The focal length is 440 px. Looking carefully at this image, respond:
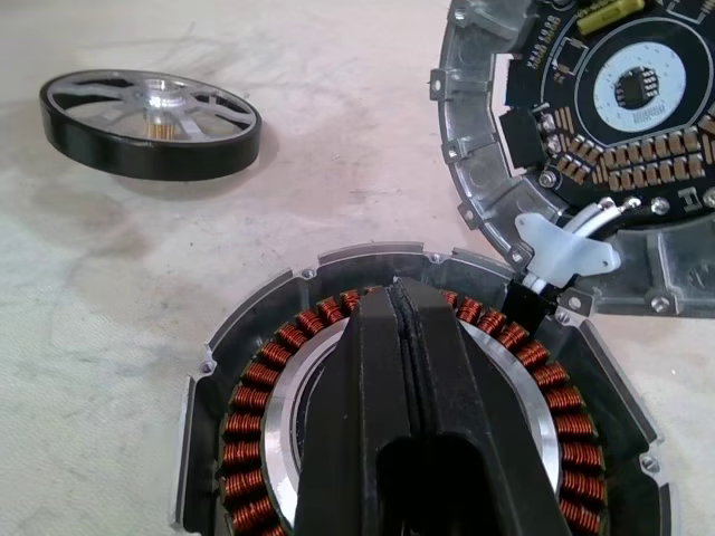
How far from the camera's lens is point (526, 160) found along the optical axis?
0.11 m

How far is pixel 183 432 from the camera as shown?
0.315 feet

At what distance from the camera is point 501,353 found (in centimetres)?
10.1

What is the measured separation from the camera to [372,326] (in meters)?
0.08

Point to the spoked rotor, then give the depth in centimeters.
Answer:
(150, 105), 19.0 centimeters

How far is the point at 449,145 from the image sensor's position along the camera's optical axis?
0.11 m

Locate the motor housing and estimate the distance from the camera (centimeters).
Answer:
[255,415], 9.7 centimeters

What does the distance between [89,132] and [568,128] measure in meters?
0.16

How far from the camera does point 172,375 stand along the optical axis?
126 millimetres

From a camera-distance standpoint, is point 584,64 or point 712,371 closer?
point 584,64

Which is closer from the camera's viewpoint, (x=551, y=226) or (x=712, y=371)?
(x=551, y=226)

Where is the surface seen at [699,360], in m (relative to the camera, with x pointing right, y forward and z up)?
(0.108, 0.135, -0.028)

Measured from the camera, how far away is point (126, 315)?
140 millimetres

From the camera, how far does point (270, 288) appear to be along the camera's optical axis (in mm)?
116

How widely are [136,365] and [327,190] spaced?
0.325ft

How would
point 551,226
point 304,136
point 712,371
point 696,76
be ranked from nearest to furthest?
point 696,76, point 551,226, point 712,371, point 304,136

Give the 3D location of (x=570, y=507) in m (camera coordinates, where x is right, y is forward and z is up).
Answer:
(0.042, 0.084, -0.046)

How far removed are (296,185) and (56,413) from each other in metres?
0.12
